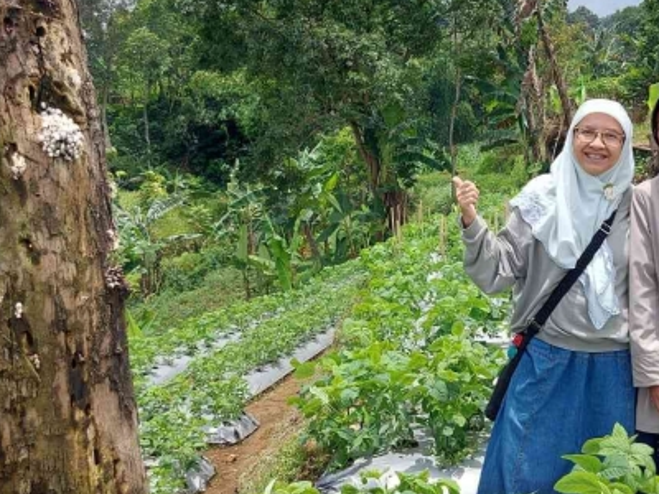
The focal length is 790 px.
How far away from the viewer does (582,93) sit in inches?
548

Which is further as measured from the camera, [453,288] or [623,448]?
[453,288]

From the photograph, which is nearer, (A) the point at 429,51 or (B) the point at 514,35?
(B) the point at 514,35

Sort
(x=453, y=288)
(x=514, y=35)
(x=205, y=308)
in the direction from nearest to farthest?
(x=453, y=288)
(x=514, y=35)
(x=205, y=308)

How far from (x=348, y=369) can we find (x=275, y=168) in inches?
490

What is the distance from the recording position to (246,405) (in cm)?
679

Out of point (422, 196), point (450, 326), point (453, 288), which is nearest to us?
point (450, 326)

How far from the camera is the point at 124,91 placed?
30722mm

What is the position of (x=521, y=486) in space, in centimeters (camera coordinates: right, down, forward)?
(63, 78, 258)

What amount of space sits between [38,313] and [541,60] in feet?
44.6

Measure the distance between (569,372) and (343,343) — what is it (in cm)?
338

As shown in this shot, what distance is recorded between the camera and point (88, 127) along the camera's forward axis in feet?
6.78

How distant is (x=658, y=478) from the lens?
5.67ft

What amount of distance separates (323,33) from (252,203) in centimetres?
322

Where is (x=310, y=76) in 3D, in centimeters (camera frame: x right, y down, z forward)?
(-32, -308, 1410)

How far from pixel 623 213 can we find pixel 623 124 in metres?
0.30

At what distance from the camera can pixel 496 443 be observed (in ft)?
8.80

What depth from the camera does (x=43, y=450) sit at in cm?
198

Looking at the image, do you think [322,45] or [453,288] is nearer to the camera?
[453,288]

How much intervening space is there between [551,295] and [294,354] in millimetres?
5593

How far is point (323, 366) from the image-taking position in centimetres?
380

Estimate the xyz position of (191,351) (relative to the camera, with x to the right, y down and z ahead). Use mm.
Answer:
(-1383, 1054, 8380)

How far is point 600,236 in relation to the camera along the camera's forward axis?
2.54 metres
